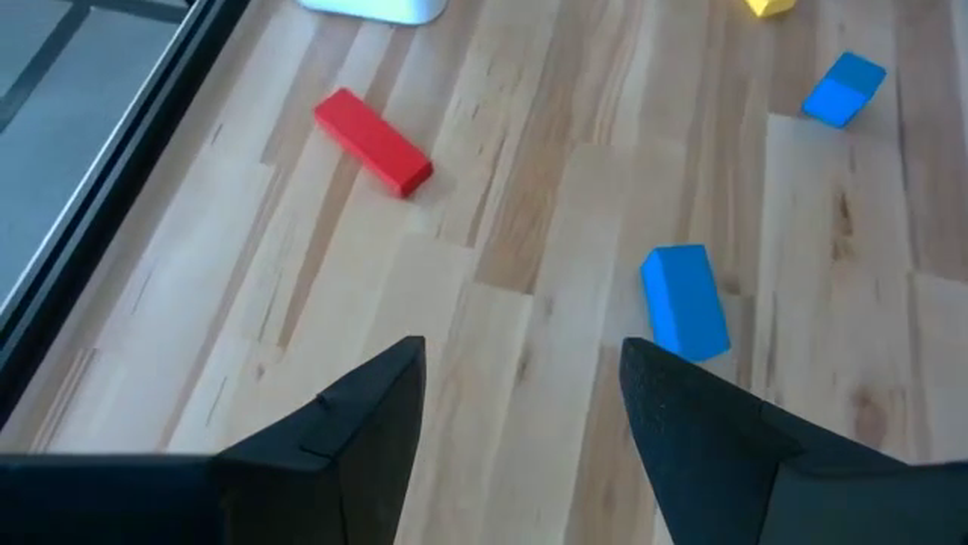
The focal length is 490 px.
The along-axis distance from the fingertips to the red bar works out to 23.9 cm.
Before approaching the red bar, the arm must first move 8.7 cm left and 2.8 cm up.
The blue block lies ahead of the gripper tips, along the gripper axis, by 14.9 cm.
To center on the blue block, the arm must translate right.
